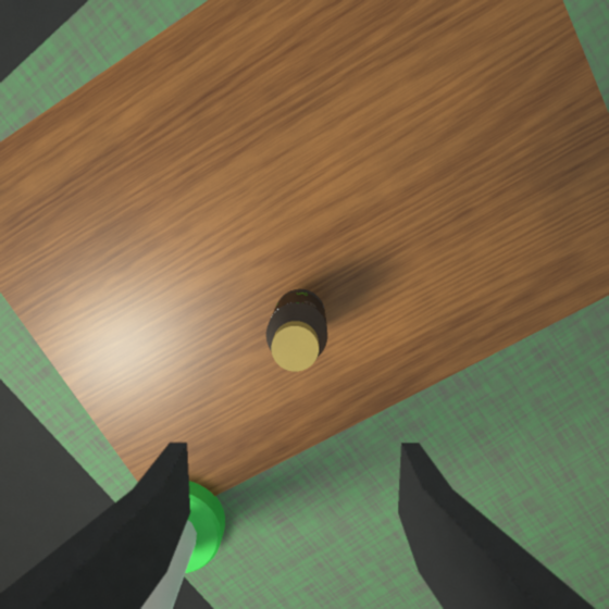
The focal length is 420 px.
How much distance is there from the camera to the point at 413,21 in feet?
1.026

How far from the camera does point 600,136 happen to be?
1.070 ft

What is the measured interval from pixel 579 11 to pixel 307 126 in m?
0.218

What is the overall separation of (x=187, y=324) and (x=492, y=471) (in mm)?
312

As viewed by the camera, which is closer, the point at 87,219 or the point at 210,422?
the point at 87,219

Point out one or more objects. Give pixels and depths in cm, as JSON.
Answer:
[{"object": "bottle", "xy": [297, 330], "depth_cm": 26.1}]

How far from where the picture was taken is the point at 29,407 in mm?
386

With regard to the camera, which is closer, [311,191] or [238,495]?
[311,191]

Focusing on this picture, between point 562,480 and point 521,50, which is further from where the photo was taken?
point 562,480

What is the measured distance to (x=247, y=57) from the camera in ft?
1.051

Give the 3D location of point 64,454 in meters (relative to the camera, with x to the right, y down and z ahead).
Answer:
(-0.655, 0.408, 1.135)

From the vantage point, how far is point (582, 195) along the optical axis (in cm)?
33.6

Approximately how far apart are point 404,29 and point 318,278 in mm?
200

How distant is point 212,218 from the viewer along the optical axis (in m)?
0.346

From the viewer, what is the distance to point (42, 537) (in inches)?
46.88

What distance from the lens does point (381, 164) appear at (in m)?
0.334

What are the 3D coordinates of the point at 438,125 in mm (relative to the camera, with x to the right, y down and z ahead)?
(106, -141, 327)

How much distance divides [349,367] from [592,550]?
0.304 meters
